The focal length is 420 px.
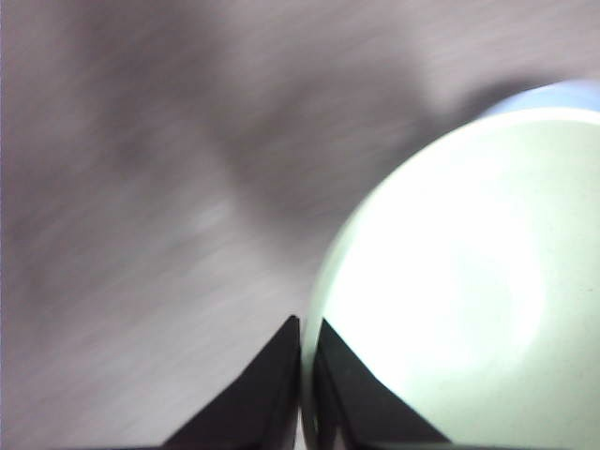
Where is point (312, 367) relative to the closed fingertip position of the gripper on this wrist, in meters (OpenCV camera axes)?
(0.000, 0.004, -0.022)

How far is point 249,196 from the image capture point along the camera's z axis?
245 mm

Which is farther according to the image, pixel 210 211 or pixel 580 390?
pixel 210 211

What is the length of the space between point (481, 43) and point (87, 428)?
330mm

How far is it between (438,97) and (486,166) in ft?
0.49

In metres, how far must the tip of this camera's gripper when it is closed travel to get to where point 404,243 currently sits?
0.06

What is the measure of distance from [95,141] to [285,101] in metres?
0.11

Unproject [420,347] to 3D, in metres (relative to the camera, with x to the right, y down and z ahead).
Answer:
(0.044, 0.048, 0.167)

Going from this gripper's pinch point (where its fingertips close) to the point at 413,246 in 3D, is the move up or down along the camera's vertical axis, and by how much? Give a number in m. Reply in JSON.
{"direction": "up", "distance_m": 0.022}

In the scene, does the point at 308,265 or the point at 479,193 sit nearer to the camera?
the point at 479,193

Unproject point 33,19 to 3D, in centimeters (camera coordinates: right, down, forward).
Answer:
(-14.2, -10.7, 22.0)

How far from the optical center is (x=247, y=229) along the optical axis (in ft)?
0.80

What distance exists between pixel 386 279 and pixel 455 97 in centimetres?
17.3

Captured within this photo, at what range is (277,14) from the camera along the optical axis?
252 millimetres

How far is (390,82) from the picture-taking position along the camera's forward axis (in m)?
0.27

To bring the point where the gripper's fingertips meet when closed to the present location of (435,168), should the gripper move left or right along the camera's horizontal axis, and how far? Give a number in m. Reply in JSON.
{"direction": "right", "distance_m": 0.042}

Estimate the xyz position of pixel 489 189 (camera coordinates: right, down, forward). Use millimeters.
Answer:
(66, -13, 154)

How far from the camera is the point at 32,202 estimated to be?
0.715ft

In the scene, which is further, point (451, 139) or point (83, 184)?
point (83, 184)

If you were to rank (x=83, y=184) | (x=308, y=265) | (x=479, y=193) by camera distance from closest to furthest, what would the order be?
1. (x=479, y=193)
2. (x=83, y=184)
3. (x=308, y=265)

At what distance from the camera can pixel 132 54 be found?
232 millimetres

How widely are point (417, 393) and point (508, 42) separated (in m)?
0.25

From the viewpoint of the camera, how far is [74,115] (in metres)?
0.22

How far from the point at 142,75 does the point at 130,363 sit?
15.5 cm

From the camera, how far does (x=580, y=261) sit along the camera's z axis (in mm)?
157

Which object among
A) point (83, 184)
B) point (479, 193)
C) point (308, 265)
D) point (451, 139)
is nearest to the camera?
point (451, 139)

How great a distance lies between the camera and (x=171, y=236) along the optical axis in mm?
234
